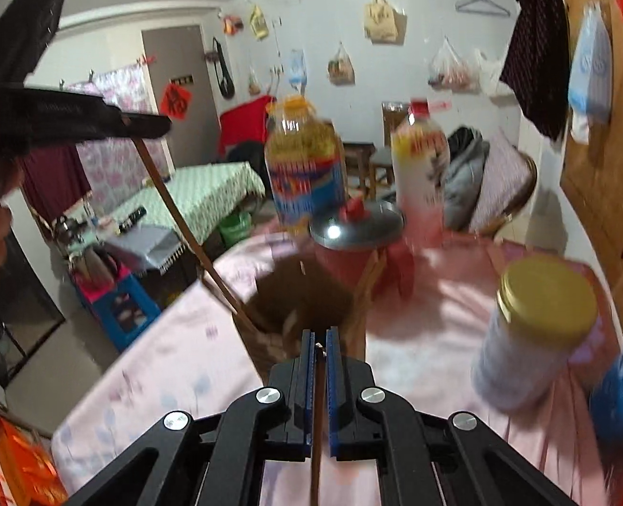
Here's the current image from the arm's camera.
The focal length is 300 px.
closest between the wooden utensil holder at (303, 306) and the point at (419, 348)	wooden utensil holder at (303, 306)
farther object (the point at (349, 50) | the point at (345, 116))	point at (345, 116)
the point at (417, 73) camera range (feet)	6.3
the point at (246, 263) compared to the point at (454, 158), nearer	point at (246, 263)
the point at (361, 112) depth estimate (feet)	7.7
